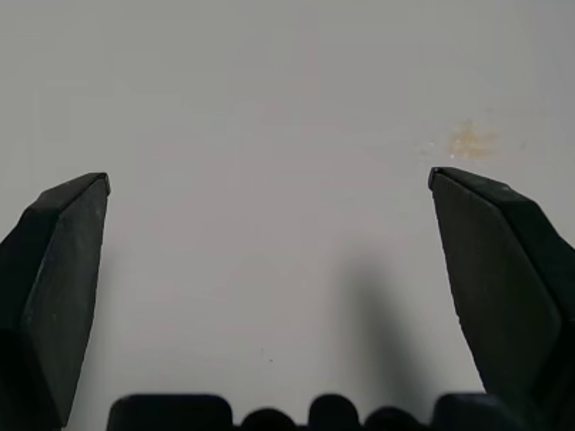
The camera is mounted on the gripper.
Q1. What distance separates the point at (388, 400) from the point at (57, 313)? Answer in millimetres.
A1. 96 millimetres

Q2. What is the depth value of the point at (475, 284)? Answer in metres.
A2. 0.112 metres

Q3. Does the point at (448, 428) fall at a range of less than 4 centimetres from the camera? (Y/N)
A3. N

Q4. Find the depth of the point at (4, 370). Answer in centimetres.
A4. 8.0 centimetres

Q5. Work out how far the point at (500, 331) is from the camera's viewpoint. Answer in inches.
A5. 4.0 inches

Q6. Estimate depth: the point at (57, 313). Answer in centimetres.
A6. 9.0 centimetres

